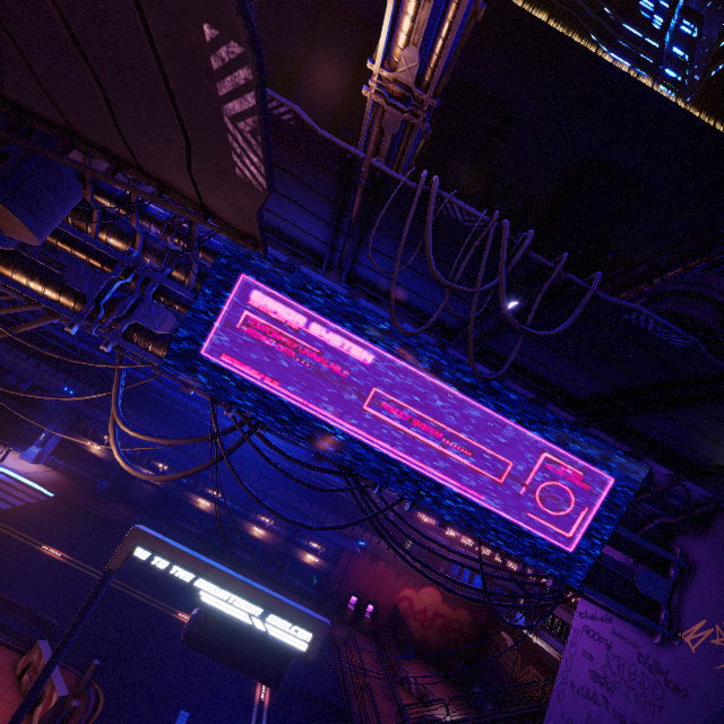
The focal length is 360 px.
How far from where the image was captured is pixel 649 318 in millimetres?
6723

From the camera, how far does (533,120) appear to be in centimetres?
5769

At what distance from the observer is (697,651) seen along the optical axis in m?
10.7

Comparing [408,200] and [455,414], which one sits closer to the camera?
[408,200]

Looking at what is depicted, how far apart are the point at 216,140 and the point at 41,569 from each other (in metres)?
23.5

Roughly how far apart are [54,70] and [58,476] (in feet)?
112

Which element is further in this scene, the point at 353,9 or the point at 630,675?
the point at 353,9

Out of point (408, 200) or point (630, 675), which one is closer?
point (408, 200)

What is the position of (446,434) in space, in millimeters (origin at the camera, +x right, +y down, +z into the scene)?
(2477, 2145, 10641)

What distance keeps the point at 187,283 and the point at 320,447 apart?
7.12 metres

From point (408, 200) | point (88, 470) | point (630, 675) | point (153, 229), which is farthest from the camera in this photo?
point (88, 470)

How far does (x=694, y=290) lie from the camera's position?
15.5 metres

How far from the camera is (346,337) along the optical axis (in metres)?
10.4

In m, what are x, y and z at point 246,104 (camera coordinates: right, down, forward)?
(-0.82, -1.83, 2.57)

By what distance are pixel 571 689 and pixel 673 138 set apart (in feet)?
242

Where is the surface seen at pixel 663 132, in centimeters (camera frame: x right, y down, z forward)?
(4588, -3486, 5509)

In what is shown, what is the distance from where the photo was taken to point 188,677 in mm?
15773

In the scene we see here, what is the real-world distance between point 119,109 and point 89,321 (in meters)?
8.80

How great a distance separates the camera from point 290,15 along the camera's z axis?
6091 centimetres

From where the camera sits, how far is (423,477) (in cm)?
1070

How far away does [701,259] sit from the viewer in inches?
1427

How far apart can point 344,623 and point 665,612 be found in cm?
2432

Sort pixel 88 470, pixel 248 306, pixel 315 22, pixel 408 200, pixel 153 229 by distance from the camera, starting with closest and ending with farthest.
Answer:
pixel 408 200 → pixel 248 306 → pixel 153 229 → pixel 88 470 → pixel 315 22
